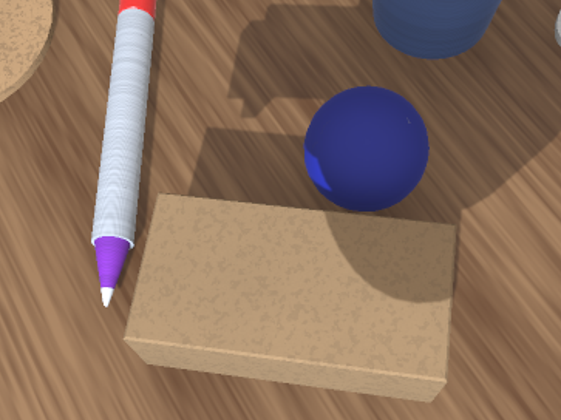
Operator: Need depth of the box at (295, 295) from the camera. Reply in plain English.
Robot: It's 8.1 inches away.
Operator: how far is it the spot at (467, 314) to the marker at (124, 135)
Reply in plain English.
Robot: About 5.5 inches, straight-line.
Operator: Determine whether the marker at (124, 135) is positioned at a distance of less than 7 inches from the camera.
Robot: Nope.
Operator: How far away does the spot at (504, 320) sit from the point where this was shot? Reply in plain English.
Robot: Approximately 9.2 inches.
Operator: Compute the depth of the ball at (367, 149) in camera coordinates. Reply in plain English.
Robot: It's 8.6 inches away.
